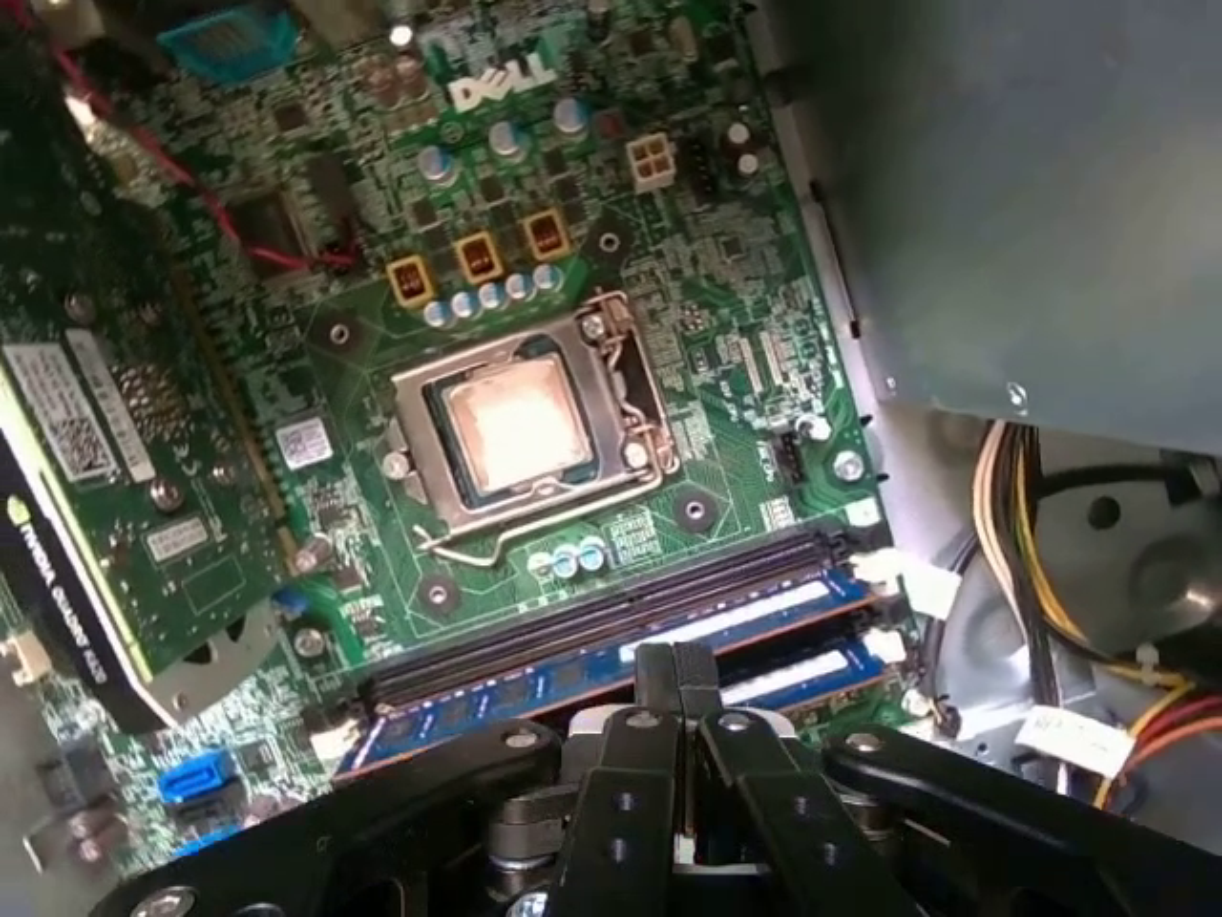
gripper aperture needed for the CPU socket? 0.051 m wide.
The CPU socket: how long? Roughly 0.072 m at its longest.
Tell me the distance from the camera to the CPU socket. About 0.199 m from the camera.
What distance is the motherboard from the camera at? Roughly 0.199 m.
